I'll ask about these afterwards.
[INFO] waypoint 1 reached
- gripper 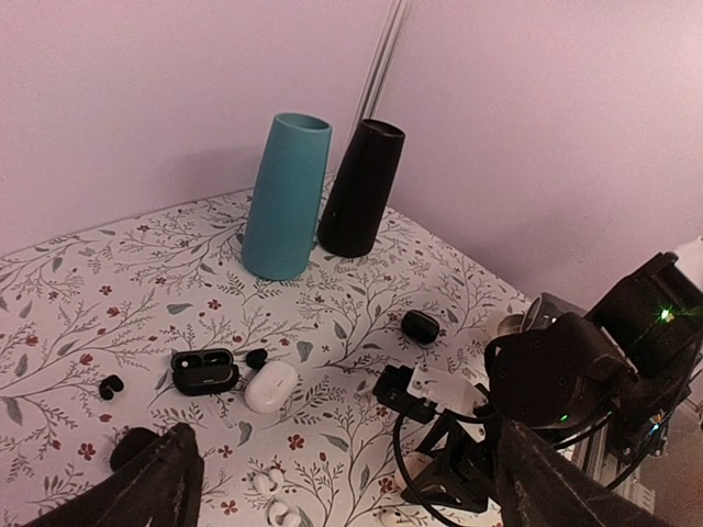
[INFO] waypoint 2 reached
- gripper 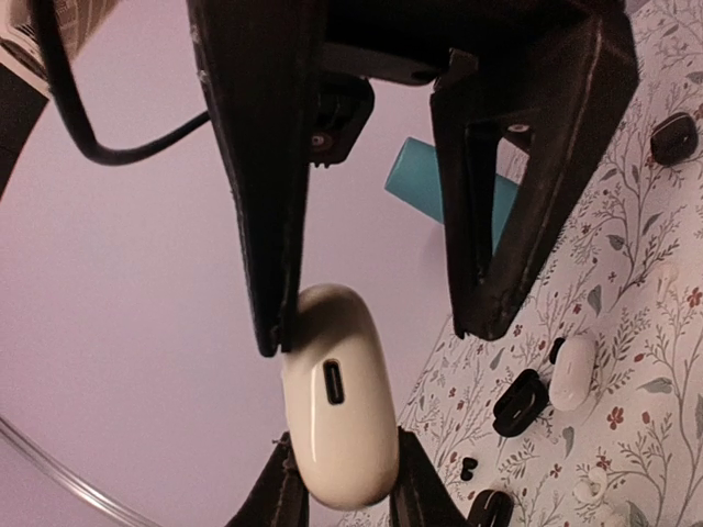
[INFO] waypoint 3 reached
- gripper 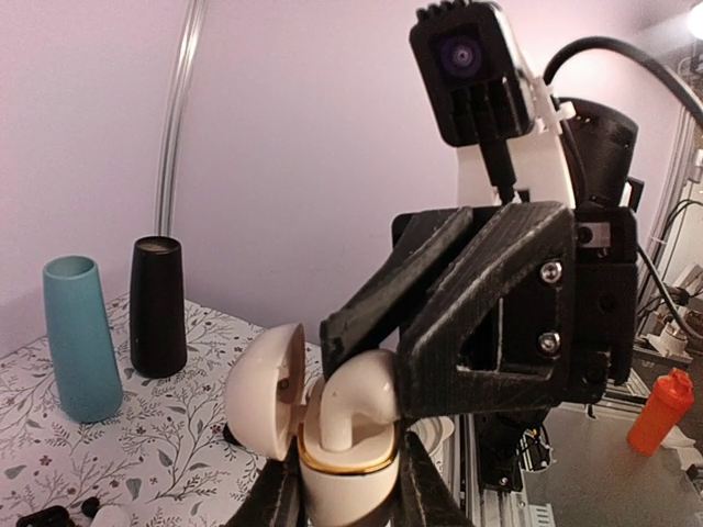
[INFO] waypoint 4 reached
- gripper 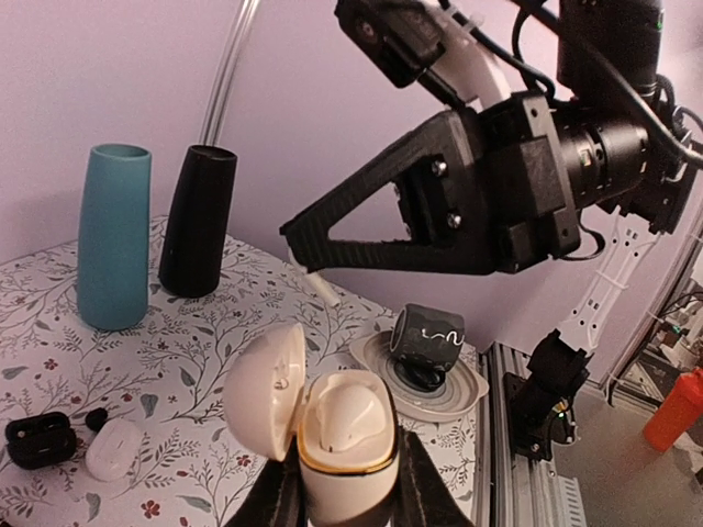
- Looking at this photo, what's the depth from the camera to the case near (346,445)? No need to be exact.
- 68 millimeters
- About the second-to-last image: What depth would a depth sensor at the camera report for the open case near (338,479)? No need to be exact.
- 65 millimeters
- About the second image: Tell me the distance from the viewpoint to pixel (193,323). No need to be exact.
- 611 millimeters
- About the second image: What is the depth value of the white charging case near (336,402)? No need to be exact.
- 67 millimeters
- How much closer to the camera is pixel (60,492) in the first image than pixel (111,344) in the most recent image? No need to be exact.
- 174 millimeters
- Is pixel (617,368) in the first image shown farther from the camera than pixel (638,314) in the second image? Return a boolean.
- false
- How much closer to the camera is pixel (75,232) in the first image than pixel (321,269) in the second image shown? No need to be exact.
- 176 millimeters
